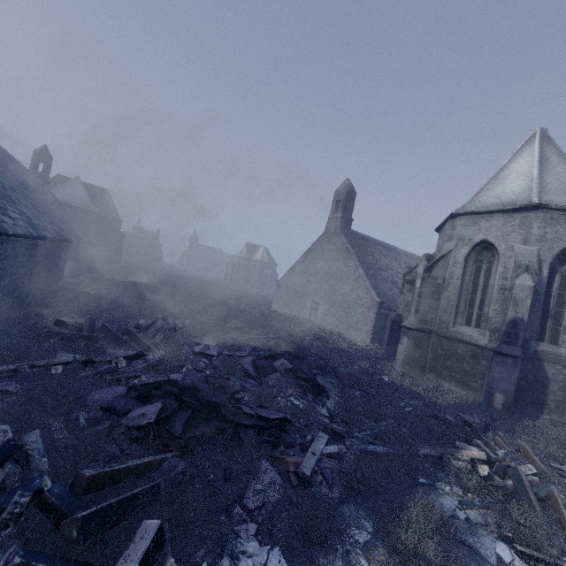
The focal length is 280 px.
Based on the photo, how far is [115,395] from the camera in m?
5.04

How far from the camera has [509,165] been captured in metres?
12.3

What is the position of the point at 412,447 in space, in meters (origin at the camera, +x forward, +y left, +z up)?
(5.65, -2.59, -3.27)

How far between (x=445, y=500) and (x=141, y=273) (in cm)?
4567

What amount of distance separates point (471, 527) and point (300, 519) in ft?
9.09

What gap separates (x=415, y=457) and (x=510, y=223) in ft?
32.3

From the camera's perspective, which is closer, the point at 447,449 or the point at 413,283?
the point at 447,449

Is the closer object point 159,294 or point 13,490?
point 13,490

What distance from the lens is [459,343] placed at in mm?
11289

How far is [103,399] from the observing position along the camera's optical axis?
4.93 metres

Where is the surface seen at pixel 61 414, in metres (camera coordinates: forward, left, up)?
(4.30, 3.37, -2.00)

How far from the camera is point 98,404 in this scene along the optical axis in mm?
4812

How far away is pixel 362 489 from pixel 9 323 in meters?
11.1

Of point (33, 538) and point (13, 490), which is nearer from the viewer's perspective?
point (33, 538)

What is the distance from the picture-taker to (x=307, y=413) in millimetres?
6281

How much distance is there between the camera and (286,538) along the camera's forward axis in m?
3.18

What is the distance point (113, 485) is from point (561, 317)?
45.8ft

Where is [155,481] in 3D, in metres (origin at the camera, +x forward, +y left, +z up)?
(3.42, 1.54, -2.40)

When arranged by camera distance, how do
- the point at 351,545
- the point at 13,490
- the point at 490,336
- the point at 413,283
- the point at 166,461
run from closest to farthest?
the point at 13,490
the point at 351,545
the point at 166,461
the point at 490,336
the point at 413,283

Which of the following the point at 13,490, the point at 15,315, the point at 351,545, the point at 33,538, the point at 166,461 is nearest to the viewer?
the point at 33,538

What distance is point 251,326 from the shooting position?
16.7 m

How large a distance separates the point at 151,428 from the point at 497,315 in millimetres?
11866

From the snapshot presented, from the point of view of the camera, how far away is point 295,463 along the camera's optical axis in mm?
4648
